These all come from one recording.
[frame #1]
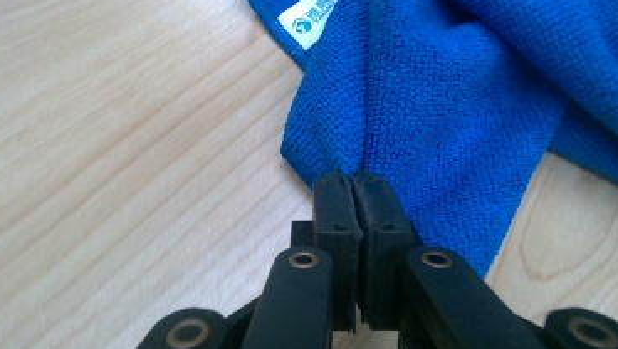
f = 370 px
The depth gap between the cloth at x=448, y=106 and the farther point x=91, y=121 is 2.4 cm.
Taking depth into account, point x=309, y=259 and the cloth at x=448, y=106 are 6.9 cm apart.
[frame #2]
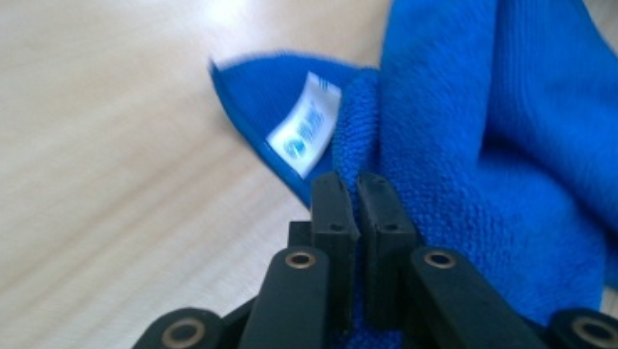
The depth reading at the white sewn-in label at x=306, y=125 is 15.0 cm.
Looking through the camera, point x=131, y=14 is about 18.8 cm away.
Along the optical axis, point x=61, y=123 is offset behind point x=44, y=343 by 4.2 cm.
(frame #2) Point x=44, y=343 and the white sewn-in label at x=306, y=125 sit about 11.3 cm from each other.
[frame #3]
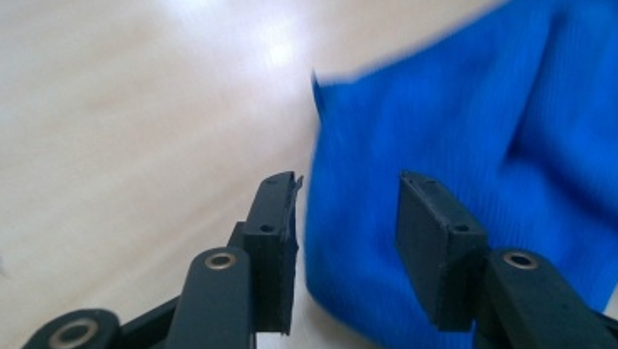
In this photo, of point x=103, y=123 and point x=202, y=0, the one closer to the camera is point x=103, y=123.
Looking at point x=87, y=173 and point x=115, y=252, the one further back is point x=87, y=173.
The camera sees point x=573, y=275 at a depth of 12.7 cm.
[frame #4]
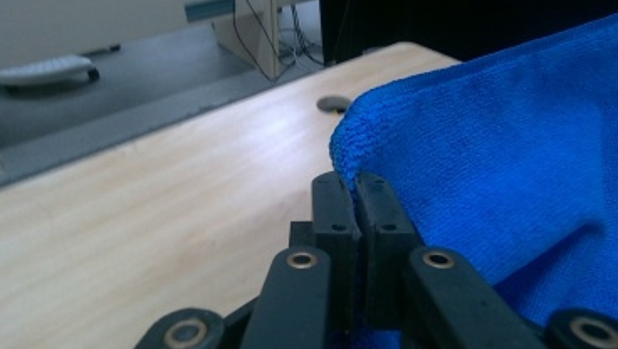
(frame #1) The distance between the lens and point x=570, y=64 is 11.7 cm.
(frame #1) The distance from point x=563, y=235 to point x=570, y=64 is 5.6 cm.
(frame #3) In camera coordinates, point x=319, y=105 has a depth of 19.4 cm.
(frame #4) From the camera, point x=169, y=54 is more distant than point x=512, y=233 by 176.8 cm.
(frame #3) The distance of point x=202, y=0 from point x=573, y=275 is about 28.0 cm.
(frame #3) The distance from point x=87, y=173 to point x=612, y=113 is 26.1 cm.
